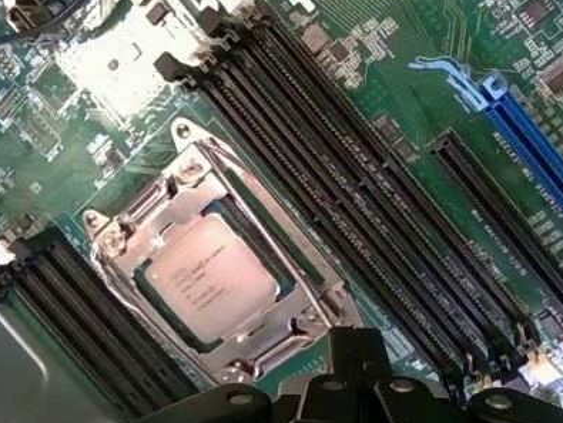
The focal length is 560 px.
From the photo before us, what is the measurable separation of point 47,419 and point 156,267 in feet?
0.277

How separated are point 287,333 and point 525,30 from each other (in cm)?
13.1

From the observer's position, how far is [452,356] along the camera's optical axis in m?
0.196

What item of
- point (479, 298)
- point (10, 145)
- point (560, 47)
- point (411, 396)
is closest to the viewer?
point (411, 396)

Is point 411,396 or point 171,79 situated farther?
point 171,79

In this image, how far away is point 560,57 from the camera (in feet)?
0.526

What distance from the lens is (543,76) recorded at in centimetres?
16.3

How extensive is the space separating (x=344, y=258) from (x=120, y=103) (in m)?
0.099

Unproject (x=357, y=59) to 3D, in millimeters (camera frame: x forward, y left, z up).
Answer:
(178, -24, 49)

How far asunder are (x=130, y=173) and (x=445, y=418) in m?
0.155

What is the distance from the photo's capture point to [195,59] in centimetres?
17.7

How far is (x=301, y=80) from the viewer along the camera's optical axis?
0.599 feet

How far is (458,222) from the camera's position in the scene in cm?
18.4

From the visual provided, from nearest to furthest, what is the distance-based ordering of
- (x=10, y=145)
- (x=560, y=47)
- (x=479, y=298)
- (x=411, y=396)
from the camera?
(x=411, y=396) < (x=560, y=47) < (x=479, y=298) < (x=10, y=145)

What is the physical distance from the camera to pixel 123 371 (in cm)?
24.2

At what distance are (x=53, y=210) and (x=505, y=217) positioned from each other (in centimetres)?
17.3

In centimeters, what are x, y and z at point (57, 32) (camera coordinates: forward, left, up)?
(20.4, 8.1, 6.5)

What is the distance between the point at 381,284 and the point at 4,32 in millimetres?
168

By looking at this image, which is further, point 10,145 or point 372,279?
point 10,145

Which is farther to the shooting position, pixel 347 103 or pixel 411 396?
pixel 347 103

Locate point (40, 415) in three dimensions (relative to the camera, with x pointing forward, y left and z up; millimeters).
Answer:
(237, 99, -84)

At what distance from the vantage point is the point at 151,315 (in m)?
0.229

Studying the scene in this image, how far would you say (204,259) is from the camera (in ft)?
0.682
